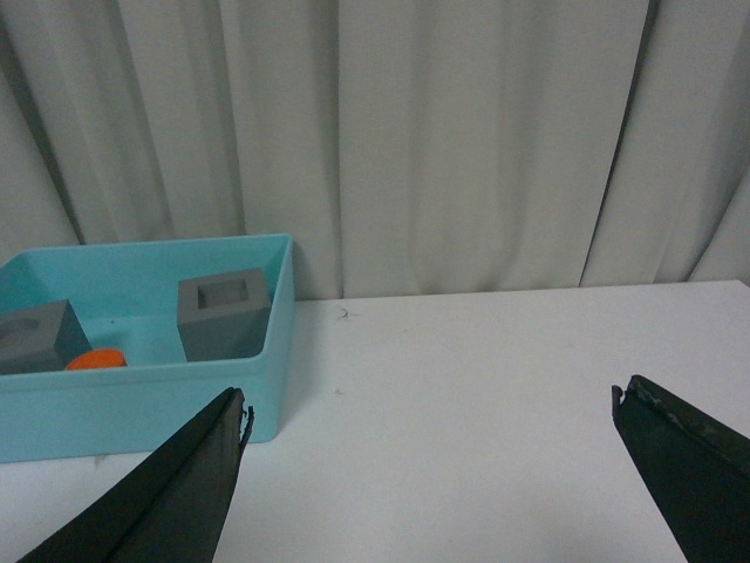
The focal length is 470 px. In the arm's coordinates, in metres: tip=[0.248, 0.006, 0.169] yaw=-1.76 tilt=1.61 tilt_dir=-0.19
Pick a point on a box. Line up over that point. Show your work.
Box: at (42, 399)
Going straight down, the gripper lands: below the image
Offset right in the image ≈ -0.272 m
Offset up in the image ≈ 0.199 m
Image right, in the arm's axes = (cos(yaw), sin(yaw)) = (cos(-1.76), sin(-1.76)) = (-0.188, -0.982)
Image up, in the arm's axes = (-sin(yaw), cos(yaw)) = (0.982, -0.188)
Move = offset right × image right + offset up × image up = -0.272 × (-0.188, -0.982) + 0.199 × (0.982, -0.188) = (0.247, 0.230) m
Target = tip + move = (0.248, 0.006) + (0.247, 0.230) = (0.495, 0.236) m
Distance to move = √(0.247² + 0.230²) = 0.338 m
Already lined up (within 0.02 m)? 0.338 ≥ 0.02, so no
